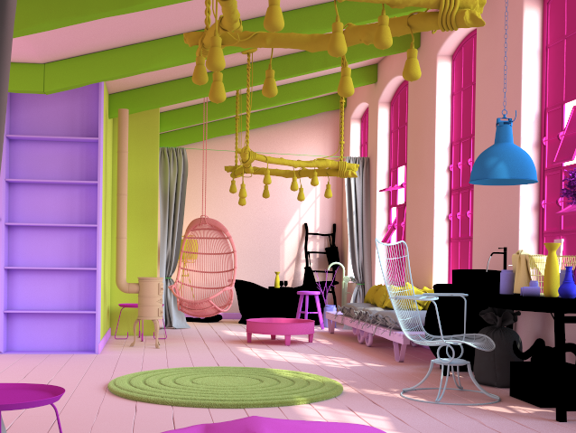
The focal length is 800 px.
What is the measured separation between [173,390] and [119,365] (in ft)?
6.18

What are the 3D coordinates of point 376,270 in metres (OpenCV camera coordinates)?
(1.36, 0.84, 12.40)

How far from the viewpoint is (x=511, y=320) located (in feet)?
22.5

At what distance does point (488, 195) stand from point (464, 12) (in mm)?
4244

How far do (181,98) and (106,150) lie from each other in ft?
3.96

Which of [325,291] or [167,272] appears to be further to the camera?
[325,291]

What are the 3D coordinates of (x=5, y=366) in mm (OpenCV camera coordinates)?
(-2672, 1417, 7406)

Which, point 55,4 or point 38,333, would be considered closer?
point 55,4

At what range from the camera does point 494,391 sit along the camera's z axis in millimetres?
6553

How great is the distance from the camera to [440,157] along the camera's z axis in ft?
32.6

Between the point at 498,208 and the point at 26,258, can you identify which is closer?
the point at 498,208

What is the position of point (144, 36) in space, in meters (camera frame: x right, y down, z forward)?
(-1.39, -1.74, 7.85)

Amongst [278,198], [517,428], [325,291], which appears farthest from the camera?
[278,198]

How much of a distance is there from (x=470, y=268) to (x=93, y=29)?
16.0ft

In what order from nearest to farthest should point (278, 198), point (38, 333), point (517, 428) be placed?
point (517, 428), point (38, 333), point (278, 198)

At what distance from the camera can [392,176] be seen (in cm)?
1241

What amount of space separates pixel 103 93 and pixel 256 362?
135 inches

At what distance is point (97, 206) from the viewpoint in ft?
28.3

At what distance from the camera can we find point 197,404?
5.53 m

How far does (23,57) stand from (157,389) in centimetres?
359

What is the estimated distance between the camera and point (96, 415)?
517cm

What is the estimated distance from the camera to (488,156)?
20.8ft

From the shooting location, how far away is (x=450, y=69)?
394 inches
